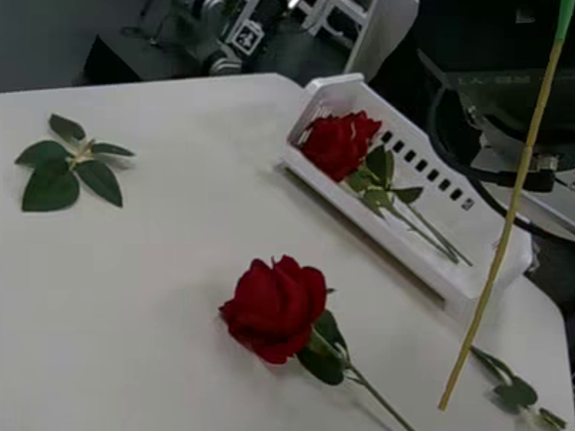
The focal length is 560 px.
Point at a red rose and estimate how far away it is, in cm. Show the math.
Position in the image: (276, 311)
Edge pixels: (248, 348), (302, 267)
Apparent span = sqrt((302 - 248)^2 + (348 - 267)^2) = 97 px
Actual span ≈ 8.2 cm
Distance = focal length * actual span / apparent span = 560 * 8.2 / 97 = 47.3 cm
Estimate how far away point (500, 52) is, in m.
0.225
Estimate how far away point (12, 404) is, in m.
0.323
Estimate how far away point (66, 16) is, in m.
2.712
